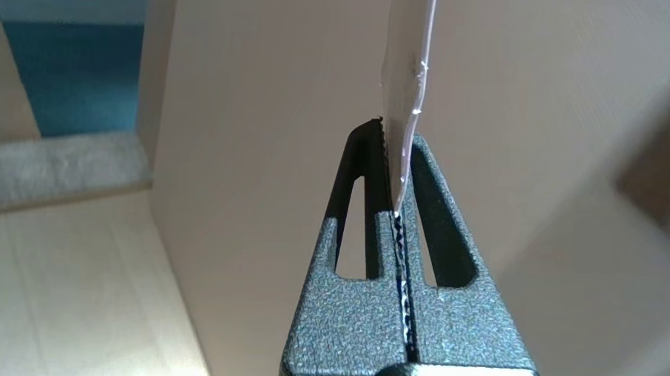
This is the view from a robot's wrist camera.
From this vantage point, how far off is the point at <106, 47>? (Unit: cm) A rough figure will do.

Approximately 173 centimeters.

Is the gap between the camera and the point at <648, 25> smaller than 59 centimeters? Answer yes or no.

yes

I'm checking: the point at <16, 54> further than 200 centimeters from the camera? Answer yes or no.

no

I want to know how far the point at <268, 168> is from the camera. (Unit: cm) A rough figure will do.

Close to 65 centimeters.

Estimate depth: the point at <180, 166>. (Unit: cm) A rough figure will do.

Estimated at 101 centimeters.

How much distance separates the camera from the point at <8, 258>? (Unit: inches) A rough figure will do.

Estimated at 41 inches.

